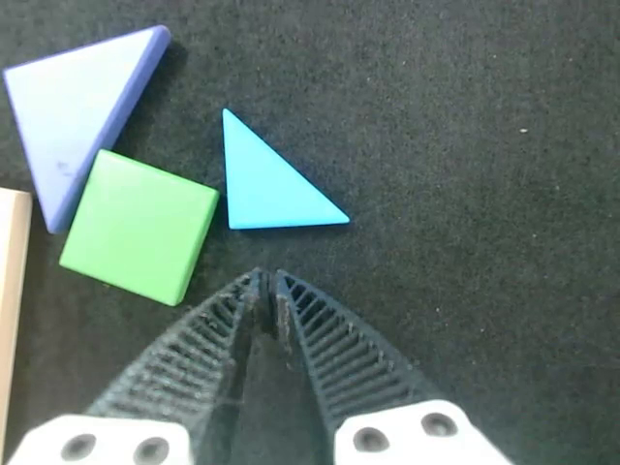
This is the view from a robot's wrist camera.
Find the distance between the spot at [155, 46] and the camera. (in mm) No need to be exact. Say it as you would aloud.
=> one hundred twenty-nine millimetres
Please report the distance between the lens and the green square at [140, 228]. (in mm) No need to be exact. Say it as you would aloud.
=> one hundred thirty-one millimetres
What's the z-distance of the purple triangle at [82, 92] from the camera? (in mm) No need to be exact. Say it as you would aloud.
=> one hundred twenty-nine millimetres
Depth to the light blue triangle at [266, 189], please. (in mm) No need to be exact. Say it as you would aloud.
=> one hundred twenty-eight millimetres
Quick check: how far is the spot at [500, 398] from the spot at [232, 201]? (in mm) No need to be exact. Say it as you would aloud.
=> one hundred two millimetres
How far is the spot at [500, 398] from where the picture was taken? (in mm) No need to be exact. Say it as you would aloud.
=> one hundred thirty-six millimetres
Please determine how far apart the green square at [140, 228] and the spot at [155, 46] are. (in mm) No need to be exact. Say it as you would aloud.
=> fifty-three millimetres
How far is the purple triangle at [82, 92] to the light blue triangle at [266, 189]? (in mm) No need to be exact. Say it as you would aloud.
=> sixty-one millimetres
